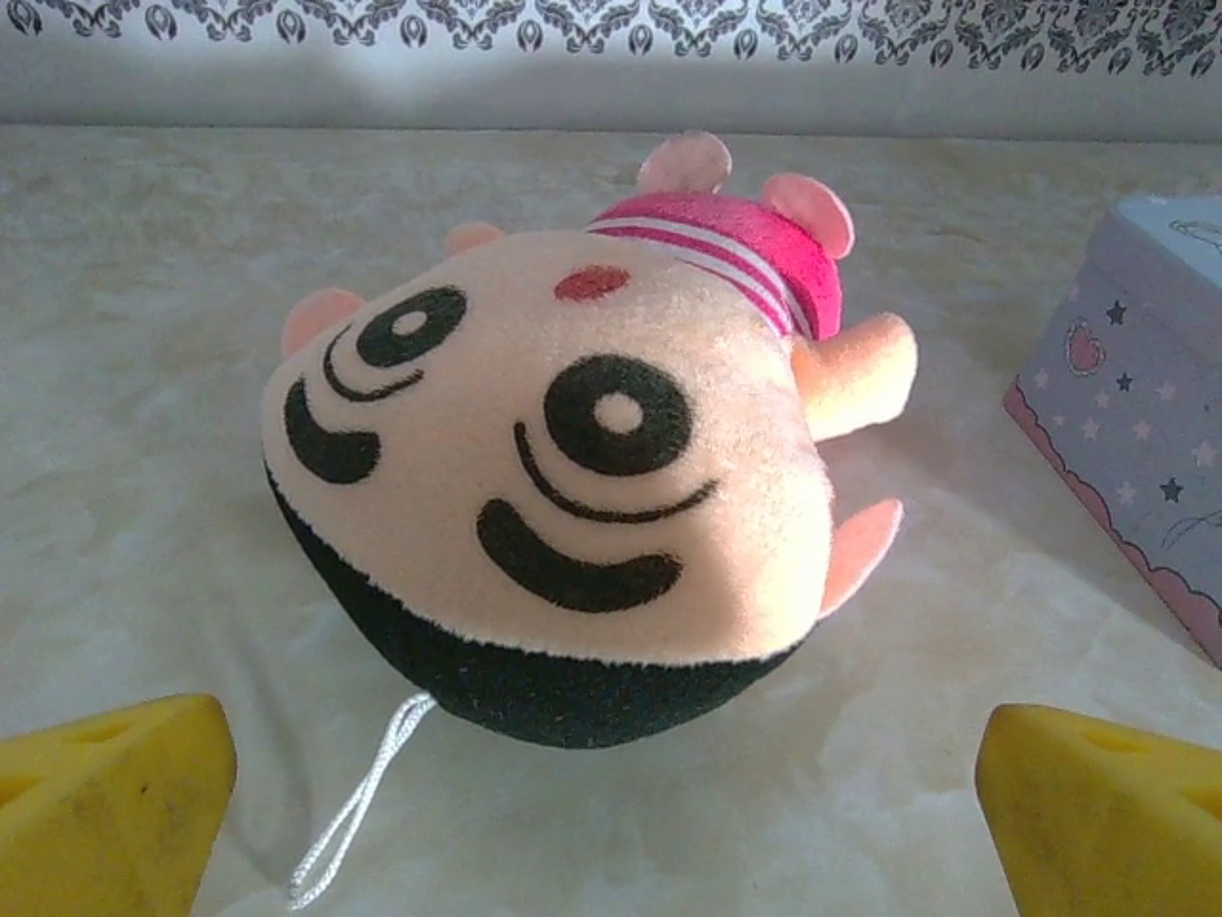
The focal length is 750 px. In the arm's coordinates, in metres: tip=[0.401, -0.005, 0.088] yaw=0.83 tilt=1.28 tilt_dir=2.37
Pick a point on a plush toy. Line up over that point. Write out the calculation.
Plush toy: at (573, 459)
Where the gripper would land: below the image
Offset right in the image ≈ -0.007 m
Offset up in the image ≈ 0.040 m
Image right, in the arm's axes = (cos(yaw), sin(yaw)) = (cos(0.83), sin(0.83)) = (0.675, 0.738)
Image up, in the arm's axes = (-sin(yaw), cos(yaw)) = (-0.738, 0.675)
Move = offset right · image right + offset up · image up = -0.007 · (0.675, 0.738) + 0.040 · (-0.738, 0.675) = (-0.034, 0.022) m
New position = tip + move = (0.401, -0.005) + (-0.034, 0.022) = (0.367, 0.017) m
Length of the move = √((-0.034)² + 0.022²) = 0.040 m
Already lined up (within 0.02 m)? 0.040 ≥ 0.02, so no
